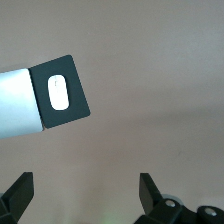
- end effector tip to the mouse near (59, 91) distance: 0.446 metres.
